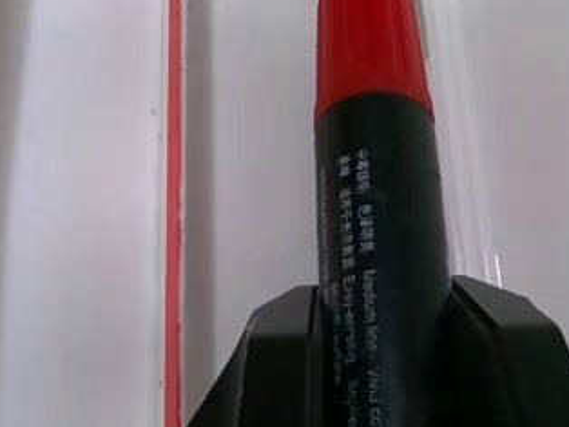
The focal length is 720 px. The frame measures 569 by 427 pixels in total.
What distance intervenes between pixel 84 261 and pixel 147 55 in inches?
1.86

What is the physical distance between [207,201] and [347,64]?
0.164ft

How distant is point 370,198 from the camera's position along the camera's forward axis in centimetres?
8.9

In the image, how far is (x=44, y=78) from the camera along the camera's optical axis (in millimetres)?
142

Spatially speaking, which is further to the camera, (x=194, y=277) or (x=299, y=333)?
(x=194, y=277)

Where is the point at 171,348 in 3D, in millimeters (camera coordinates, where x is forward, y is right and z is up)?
(131, -21, -25)

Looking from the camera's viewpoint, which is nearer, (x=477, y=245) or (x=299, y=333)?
(x=299, y=333)

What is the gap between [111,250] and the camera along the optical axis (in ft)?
0.440

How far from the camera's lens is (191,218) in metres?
0.140

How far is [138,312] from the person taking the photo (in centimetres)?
13.2

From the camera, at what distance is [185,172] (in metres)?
0.144

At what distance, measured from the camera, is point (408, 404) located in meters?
0.075

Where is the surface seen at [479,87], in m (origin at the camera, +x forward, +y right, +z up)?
(0.163, 0.045, 0.029)

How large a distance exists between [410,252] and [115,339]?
0.065 meters

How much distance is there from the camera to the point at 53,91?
0.142 metres

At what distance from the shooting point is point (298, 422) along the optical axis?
2.51 inches

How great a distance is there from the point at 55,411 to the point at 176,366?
0.022m

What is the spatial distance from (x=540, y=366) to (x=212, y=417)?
0.105 feet

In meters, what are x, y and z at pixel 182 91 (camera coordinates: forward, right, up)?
(0.151, -0.021, 0.025)

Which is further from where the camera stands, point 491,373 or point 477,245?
point 477,245

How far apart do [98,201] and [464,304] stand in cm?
8.0
